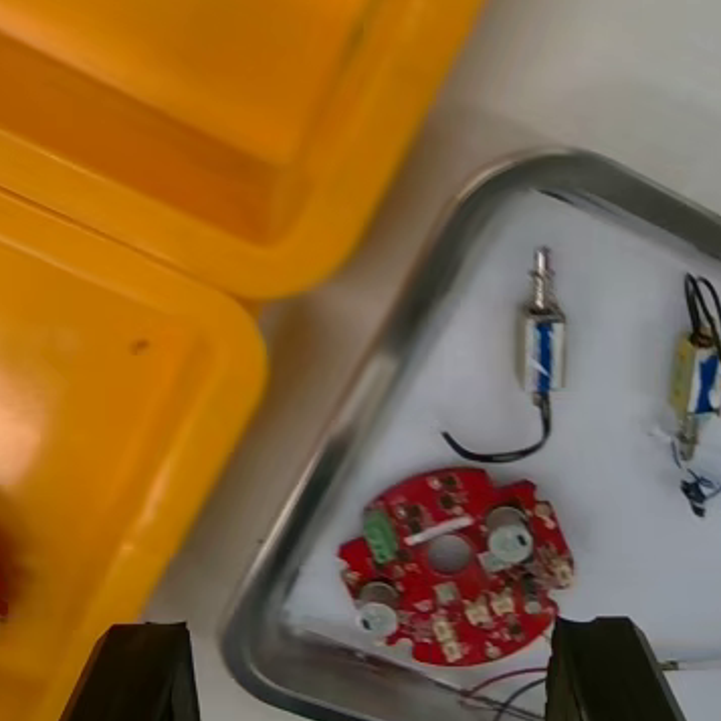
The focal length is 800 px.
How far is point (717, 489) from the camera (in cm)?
32.3
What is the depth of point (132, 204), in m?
0.207
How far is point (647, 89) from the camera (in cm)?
26.7
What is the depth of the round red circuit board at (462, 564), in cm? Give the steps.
Actual size ~ 8.6 cm
Opposite edges: (359, 611), (557, 523)
Apparent size = sqrt((557 - 359)**2 + (611 - 523)**2) = 217 px
Depth = focal length * actual size / apparent size = 800 * 8.6 / 217 = 31.7 cm
